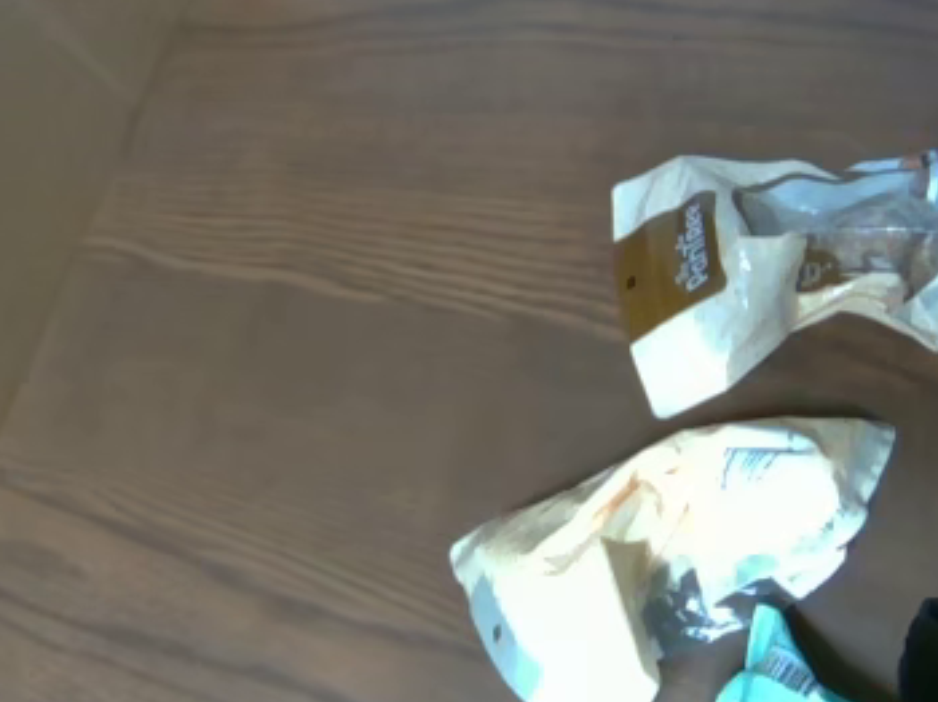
Prompt: My fingers vs the cream packet @ [620, 574]: how far apart, left to right? I need it in centimetres.
Response: 10.5 to the right

Prompt: how far forward must the claw go to be level with the cream packet @ [620, 574]
I need it in centimetres. Number only.
Response: 22.7

